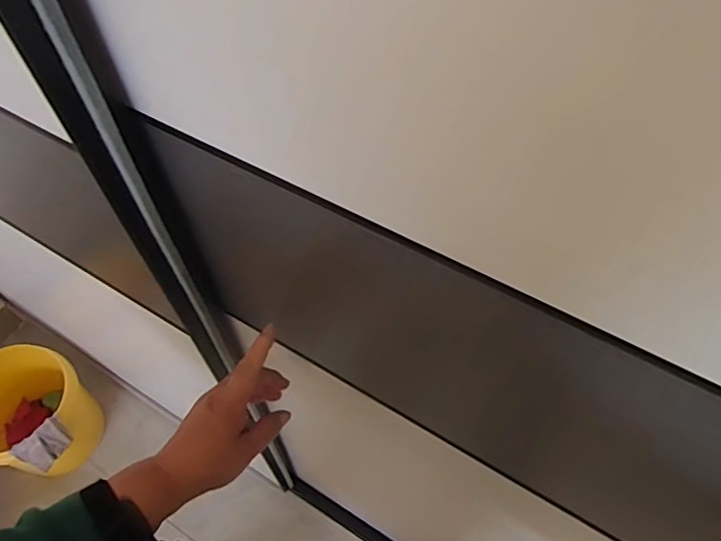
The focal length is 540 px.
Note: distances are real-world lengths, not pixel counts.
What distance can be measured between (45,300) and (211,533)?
2.695 feet

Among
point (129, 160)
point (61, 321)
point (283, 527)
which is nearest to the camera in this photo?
point (129, 160)

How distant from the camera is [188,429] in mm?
434

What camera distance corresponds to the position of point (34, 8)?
0.244m

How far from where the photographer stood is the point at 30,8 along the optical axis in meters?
0.244

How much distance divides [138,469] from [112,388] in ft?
3.646

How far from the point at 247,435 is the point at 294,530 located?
889mm

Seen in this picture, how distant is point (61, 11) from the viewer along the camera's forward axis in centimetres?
25.4

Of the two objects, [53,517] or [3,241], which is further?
[3,241]

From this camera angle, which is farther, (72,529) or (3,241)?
(3,241)

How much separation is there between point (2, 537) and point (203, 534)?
0.935 meters

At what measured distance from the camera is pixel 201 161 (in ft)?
1.388

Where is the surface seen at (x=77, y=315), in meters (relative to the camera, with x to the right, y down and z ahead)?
(-0.865, 0.137, 1.597)

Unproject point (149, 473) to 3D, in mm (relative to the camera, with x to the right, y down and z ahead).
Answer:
(-166, 159, 410)

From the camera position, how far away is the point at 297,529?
1.200 meters

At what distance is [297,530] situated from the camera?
120.0cm

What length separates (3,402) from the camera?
1179 mm

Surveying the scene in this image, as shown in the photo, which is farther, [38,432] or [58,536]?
[38,432]

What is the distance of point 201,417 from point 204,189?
0.620 feet

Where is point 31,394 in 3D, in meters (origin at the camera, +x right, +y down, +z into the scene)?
(-0.784, 0.296, 1.239)

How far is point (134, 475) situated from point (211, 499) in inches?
35.86

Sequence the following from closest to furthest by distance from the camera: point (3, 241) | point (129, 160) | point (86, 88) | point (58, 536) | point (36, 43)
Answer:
point (36, 43) → point (86, 88) → point (129, 160) → point (58, 536) → point (3, 241)

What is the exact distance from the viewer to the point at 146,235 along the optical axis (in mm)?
386
